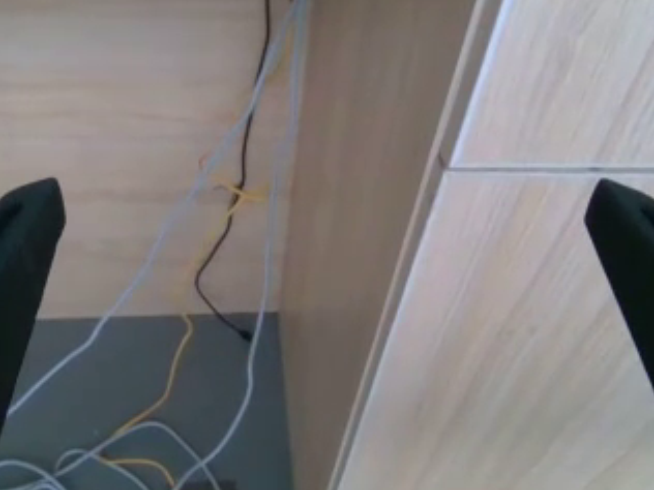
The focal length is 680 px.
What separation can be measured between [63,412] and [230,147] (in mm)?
530

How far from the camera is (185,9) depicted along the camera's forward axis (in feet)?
2.656

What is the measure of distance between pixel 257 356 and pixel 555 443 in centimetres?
60.0

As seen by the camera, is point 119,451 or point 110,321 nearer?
point 119,451

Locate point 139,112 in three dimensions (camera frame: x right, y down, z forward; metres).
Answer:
(-0.259, -0.178, 0.917)

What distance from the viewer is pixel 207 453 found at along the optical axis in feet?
3.603

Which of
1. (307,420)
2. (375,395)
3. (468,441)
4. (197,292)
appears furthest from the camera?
(197,292)

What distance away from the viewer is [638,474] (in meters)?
0.818

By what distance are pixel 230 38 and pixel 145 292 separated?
0.537 metres

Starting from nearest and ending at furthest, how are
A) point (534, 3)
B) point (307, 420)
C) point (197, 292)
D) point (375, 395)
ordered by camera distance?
1. point (534, 3)
2. point (375, 395)
3. point (307, 420)
4. point (197, 292)

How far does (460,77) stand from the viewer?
1.301 ft

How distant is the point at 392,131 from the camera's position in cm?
51.4

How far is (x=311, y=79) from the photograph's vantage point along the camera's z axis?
2.719 feet

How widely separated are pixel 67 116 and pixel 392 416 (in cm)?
59.4

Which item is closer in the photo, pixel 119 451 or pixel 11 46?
pixel 11 46

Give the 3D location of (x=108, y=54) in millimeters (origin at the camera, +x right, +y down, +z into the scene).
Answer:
(-278, -239, 844)

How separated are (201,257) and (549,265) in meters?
0.740

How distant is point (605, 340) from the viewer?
23.31 inches

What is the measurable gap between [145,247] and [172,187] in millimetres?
144

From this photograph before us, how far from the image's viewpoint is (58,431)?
1090 mm

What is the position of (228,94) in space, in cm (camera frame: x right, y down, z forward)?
(-13.5, -20.0, 90.8)

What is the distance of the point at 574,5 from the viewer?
0.362 meters

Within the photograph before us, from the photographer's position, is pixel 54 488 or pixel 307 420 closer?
pixel 307 420
